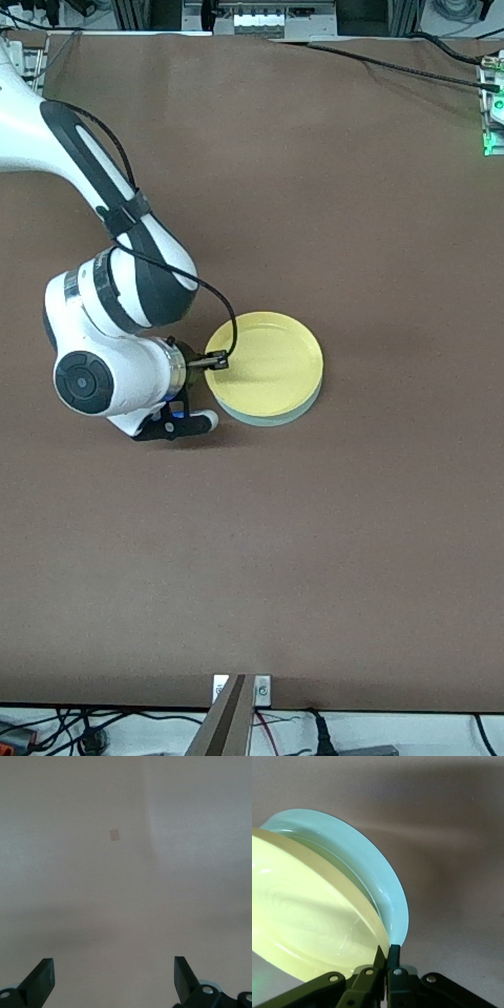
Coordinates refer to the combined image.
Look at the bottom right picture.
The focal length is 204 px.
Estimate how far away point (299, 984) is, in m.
0.325
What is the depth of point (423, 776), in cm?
12.4
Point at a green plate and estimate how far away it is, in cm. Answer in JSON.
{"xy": [366, 869], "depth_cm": 14.8}
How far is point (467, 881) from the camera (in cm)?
14.6
